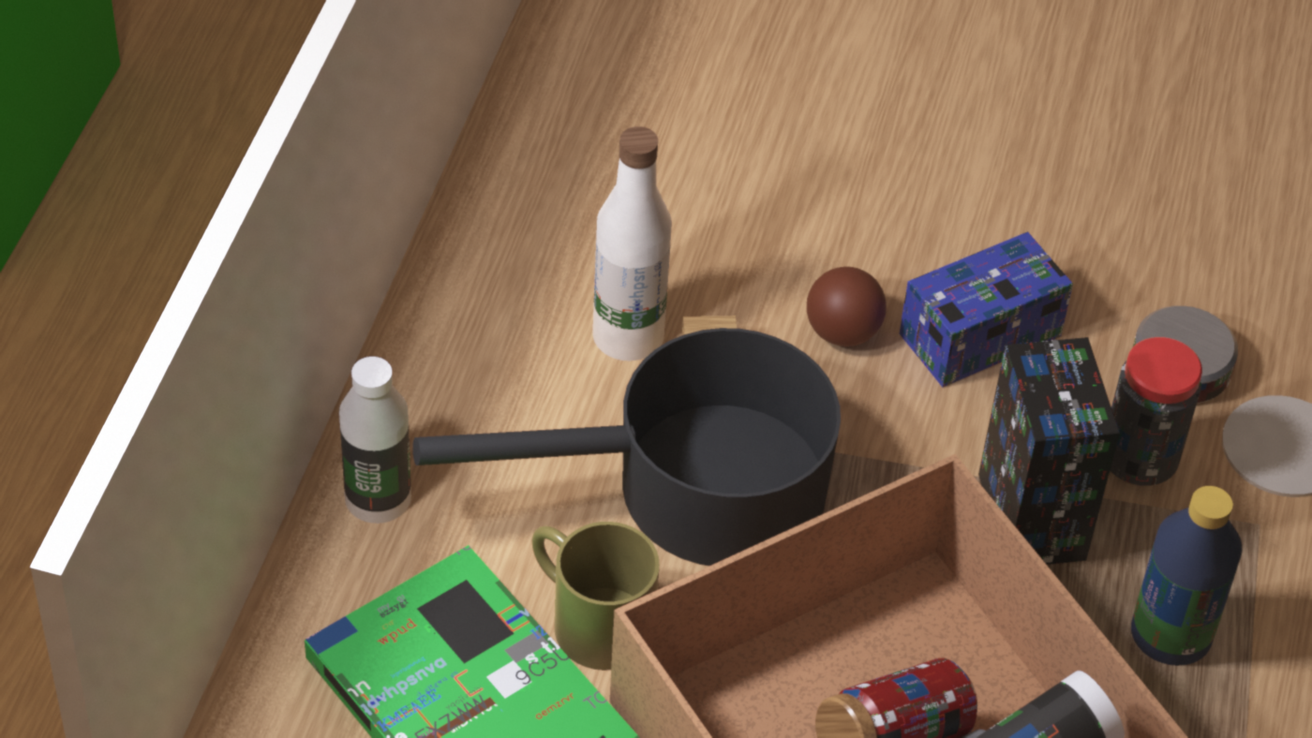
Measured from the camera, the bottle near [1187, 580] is 2.17 m away.
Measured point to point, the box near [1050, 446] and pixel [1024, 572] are 0.10 m apart.
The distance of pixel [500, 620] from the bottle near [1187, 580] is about 0.52 m.
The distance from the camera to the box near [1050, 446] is 2.19 m.
